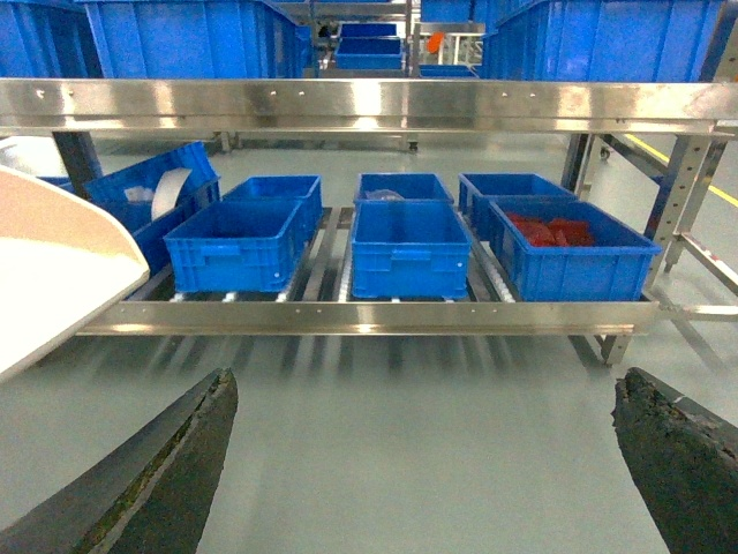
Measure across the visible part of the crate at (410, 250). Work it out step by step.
Real span ≈ 30.4 cm
Opposite edges: (352, 250), (469, 250)
Apparent span = 469 − 352 = 117 px
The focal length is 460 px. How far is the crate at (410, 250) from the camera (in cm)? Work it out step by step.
Depth = focal length × real span / apparent span = 460 × 30.4 / 117 = 119.5 cm
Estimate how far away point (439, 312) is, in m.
1.22
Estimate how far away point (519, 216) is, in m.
1.58
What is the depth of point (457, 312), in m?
1.22
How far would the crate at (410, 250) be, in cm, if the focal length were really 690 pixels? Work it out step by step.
Depth = focal length × real span / apparent span = 690 × 30.4 / 117 = 179.3 cm
